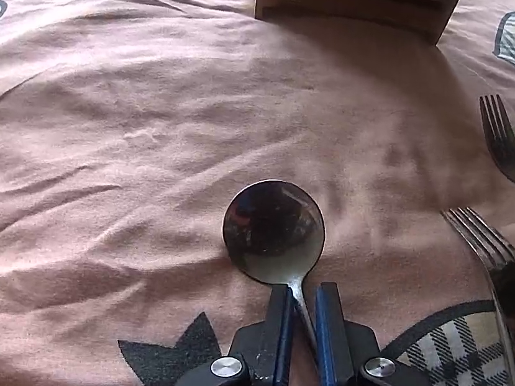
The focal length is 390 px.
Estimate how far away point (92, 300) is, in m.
0.108
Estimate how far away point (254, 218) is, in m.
0.132
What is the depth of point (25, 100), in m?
0.150
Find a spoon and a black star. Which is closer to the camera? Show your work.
Spoon: pixel (274, 224), depth ~ 13.2 cm
Black star: pixel (157, 365), depth ~ 10.3 cm
Compare the depths: 10.3 < 13.2
Closer: black star
